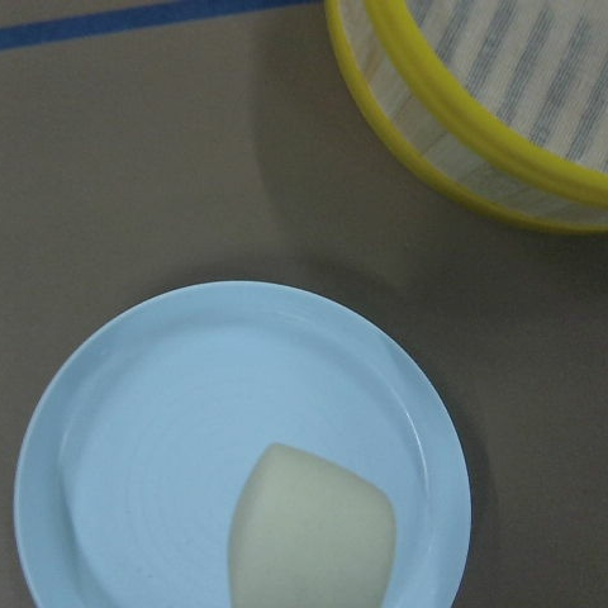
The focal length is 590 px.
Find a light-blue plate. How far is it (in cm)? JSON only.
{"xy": [152, 424], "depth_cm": 25.0}
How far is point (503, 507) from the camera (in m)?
0.253
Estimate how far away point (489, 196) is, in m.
0.226
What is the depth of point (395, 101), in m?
0.217
